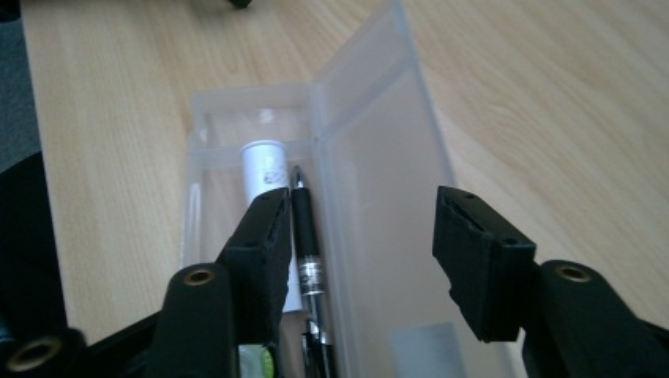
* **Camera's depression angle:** 65 deg
